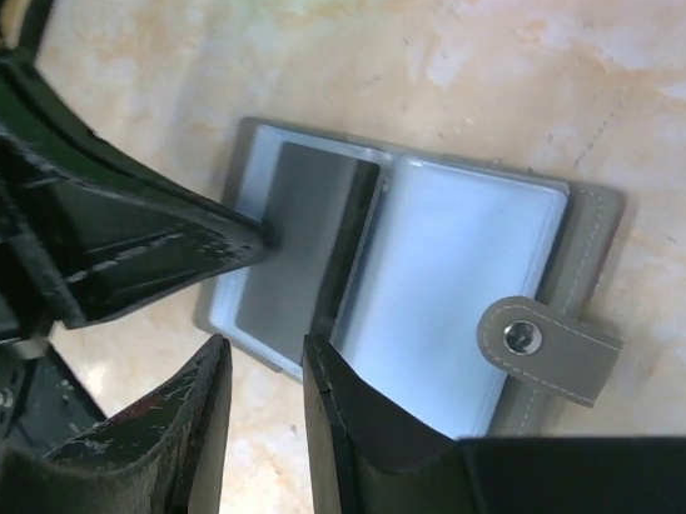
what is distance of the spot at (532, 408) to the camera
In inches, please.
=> 7.1
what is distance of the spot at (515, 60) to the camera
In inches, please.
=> 7.5
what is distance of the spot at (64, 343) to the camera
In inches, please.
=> 13.3
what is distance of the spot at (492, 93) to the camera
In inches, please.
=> 7.6
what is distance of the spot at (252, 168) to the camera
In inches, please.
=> 9.4
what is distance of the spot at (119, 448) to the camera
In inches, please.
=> 2.8
